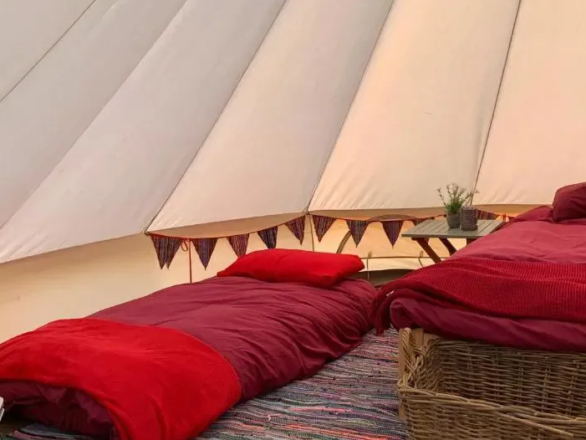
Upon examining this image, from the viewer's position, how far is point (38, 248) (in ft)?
9.58

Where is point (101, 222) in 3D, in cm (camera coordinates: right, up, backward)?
(-92, -2, -320)

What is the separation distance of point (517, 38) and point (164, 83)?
2.03 metres

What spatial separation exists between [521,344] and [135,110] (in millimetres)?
1930

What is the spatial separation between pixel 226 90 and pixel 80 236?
99 centimetres

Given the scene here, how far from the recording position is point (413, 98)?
3.87 meters

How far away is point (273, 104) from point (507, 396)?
6.79 feet

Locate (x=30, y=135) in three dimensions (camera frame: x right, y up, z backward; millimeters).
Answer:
(-954, 307, -2431)

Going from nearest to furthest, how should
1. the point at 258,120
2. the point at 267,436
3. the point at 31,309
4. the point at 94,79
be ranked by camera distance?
the point at 267,436, the point at 94,79, the point at 31,309, the point at 258,120

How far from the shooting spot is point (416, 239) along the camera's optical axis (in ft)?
12.2

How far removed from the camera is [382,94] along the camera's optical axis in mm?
3889

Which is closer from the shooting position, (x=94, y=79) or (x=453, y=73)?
(x=94, y=79)

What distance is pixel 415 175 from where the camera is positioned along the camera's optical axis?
412cm

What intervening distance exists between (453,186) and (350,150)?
698 millimetres

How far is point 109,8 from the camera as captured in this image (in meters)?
2.29

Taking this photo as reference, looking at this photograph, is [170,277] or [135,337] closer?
[135,337]

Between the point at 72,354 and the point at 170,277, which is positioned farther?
the point at 170,277

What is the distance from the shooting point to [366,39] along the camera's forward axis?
3564 mm

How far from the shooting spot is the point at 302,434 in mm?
2099

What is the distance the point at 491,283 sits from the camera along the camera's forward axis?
6.56 feet

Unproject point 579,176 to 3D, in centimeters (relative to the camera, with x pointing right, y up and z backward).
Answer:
(174, 26, -397)

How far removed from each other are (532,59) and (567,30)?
24 centimetres

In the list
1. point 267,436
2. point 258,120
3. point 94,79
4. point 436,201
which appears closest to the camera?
point 267,436
